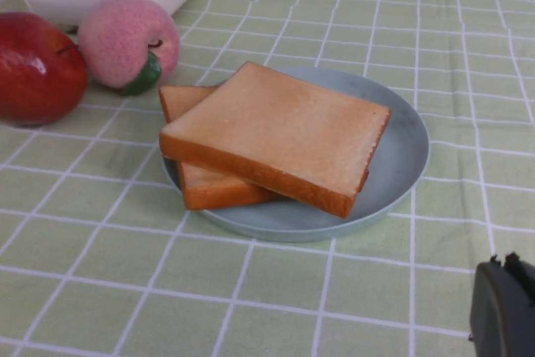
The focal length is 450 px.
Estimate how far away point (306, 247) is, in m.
0.272
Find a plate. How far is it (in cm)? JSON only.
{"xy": [285, 221], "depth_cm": 28.4}
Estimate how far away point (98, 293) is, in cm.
24.8
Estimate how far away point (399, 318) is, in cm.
23.9
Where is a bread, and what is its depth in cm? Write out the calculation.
Pixel: (287, 134)
Edge pixels: (198, 104), (368, 164)
Span in pixels = √((368 − 198)² + (164 − 104)²) = 180 px
Real span ≈ 11.5 cm
Distance from the camera = focal length × real span ÷ span in pixels = 450 × 11.5 ÷ 180 = 28.8 cm
